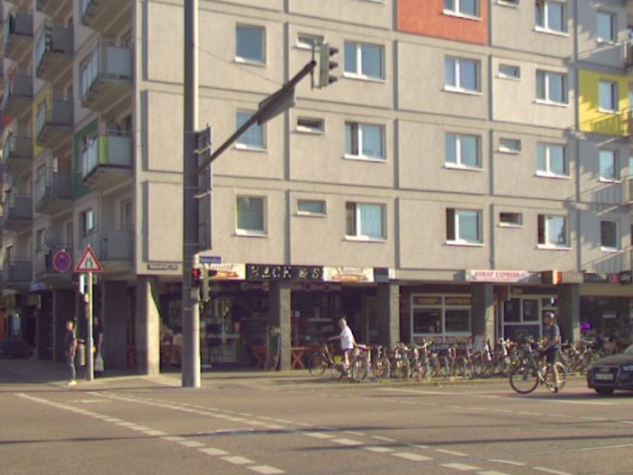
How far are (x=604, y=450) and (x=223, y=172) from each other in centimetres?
2037

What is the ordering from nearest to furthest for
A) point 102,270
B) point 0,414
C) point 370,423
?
point 370,423, point 0,414, point 102,270

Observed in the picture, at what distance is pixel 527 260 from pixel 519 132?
15.8ft

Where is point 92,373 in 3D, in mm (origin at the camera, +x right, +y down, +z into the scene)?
(-7077, 4155, 27701)

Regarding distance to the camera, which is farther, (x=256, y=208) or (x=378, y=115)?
(x=378, y=115)

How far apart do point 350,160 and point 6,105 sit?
19.1 m

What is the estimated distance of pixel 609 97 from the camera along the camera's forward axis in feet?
129

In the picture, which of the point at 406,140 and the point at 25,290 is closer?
the point at 406,140

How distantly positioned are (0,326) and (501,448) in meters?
44.5

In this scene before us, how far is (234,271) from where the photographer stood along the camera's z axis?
29.2 metres

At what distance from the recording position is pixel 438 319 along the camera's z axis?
41.2 metres

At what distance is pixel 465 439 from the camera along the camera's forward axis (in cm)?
1146

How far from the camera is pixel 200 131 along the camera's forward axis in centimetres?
2901

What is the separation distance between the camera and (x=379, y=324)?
3845cm

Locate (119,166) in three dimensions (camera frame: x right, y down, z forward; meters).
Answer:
(-6.20, -2.16, 27.92)

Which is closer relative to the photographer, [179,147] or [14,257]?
[179,147]

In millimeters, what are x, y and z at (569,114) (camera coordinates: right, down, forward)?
(10087, -4730, 37196)

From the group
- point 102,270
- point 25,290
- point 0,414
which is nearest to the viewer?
point 0,414

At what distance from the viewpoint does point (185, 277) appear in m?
29.1

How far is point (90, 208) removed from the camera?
3189 cm

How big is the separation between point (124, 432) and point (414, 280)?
73.5 ft

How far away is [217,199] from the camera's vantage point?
29069 mm

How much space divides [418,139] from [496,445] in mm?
23313
